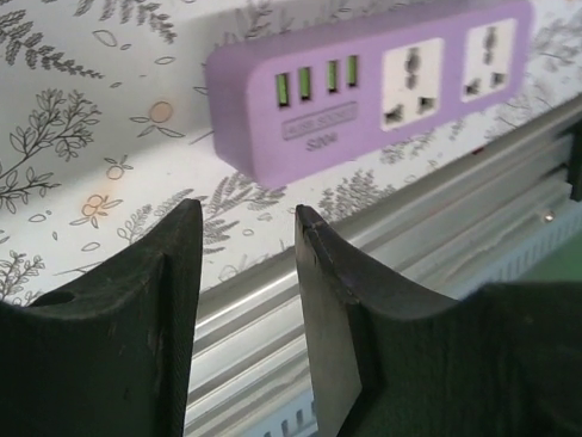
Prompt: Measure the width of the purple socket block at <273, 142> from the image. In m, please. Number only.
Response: 0.054

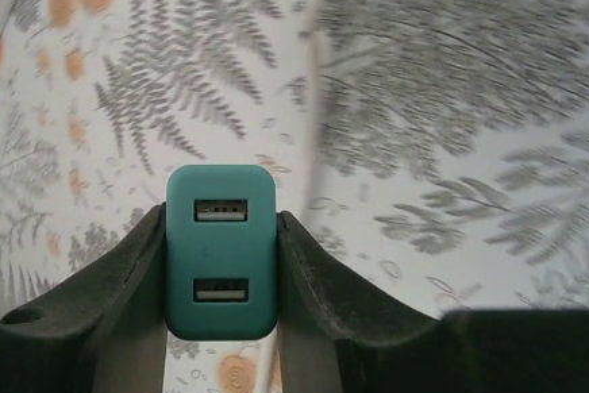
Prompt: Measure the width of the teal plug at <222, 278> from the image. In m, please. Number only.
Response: 0.022

